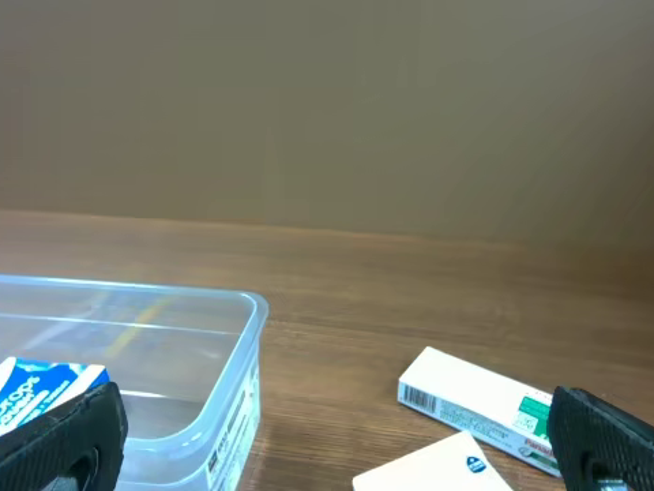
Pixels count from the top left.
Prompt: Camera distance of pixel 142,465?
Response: 19.7cm

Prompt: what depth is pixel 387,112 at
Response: 56.2cm

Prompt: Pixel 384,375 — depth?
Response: 37.1cm

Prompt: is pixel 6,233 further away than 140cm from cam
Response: no

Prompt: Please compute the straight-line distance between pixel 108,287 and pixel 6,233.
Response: 47.6cm

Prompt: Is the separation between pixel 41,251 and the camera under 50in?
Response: yes

